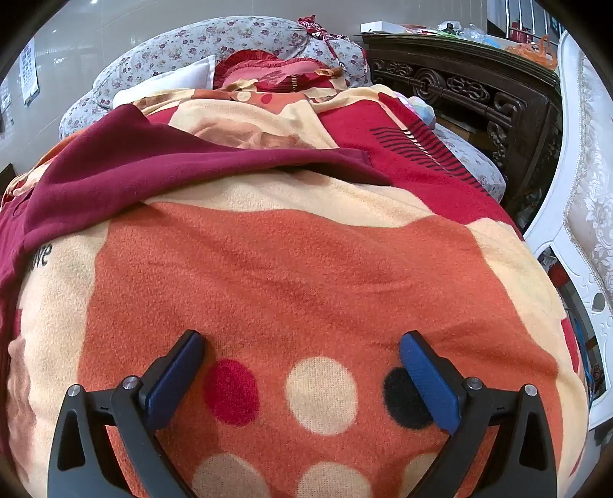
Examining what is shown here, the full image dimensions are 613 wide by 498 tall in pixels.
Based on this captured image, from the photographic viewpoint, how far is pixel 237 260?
11.7 cm

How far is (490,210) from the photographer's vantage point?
0.511ft

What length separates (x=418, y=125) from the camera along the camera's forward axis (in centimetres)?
27.6

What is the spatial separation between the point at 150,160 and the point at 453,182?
0.268 meters

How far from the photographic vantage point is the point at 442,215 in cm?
15.7

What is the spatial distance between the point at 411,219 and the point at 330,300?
0.088 metres

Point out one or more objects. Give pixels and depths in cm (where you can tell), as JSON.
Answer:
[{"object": "white pillow", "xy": [168, 84], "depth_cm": 48.8}, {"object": "carved dark headboard", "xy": [467, 88]}, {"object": "white chair", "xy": [586, 191]}]

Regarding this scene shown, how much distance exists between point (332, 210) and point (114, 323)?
5.95 inches

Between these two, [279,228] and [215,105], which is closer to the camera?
[279,228]

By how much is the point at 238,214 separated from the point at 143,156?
10.4 cm

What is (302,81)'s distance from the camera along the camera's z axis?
0.507 m

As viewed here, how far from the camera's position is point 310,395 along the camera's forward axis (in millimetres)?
84

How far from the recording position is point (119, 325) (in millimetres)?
91

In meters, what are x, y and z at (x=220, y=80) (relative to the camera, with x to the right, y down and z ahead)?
(-0.267, -0.599, 0.559)

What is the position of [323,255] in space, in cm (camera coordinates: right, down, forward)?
(1.1, -0.4, 12.3)

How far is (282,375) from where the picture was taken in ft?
0.292

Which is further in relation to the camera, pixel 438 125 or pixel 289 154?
pixel 438 125

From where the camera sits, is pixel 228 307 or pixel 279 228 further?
pixel 279 228
